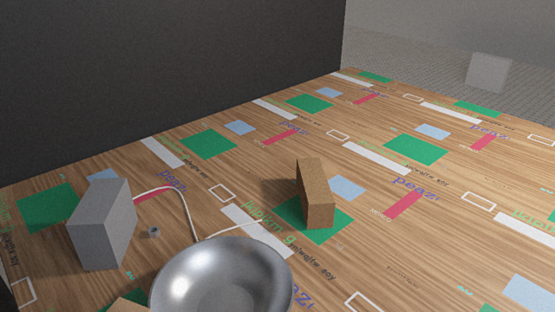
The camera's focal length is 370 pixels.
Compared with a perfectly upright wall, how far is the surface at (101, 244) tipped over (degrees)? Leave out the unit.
0

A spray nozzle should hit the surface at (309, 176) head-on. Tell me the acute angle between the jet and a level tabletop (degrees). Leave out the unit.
90

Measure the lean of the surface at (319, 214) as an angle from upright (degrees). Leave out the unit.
0

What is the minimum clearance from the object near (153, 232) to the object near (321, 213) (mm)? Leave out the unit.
252

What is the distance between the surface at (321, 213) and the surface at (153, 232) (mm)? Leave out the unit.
285

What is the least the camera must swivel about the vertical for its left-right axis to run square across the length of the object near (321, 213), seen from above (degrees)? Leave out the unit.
5

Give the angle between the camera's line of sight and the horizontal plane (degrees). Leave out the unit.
32

